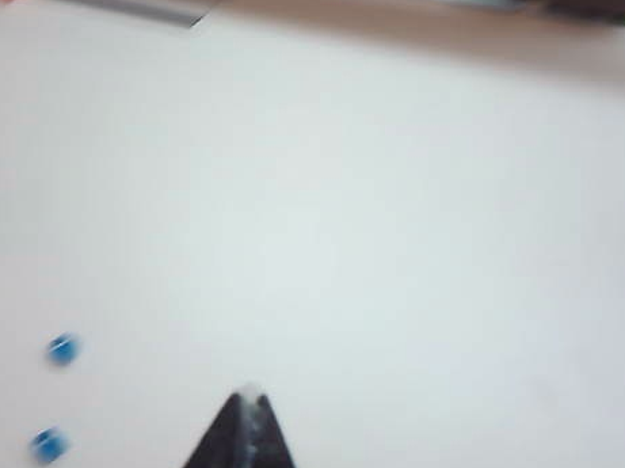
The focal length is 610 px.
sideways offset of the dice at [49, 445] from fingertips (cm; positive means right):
-13.2
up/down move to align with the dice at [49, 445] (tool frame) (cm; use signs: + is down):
22.6
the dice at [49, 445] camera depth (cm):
33.3
